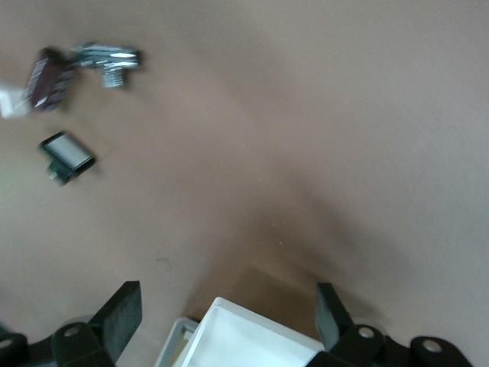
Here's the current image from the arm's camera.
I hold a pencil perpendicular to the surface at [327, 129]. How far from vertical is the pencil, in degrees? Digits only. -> 0
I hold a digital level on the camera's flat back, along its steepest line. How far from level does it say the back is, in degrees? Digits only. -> 32
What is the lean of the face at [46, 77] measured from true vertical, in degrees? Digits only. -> 87
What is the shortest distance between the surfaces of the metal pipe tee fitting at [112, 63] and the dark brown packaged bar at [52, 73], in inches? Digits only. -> 0.7
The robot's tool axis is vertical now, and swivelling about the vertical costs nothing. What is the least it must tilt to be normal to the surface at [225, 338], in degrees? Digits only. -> 15
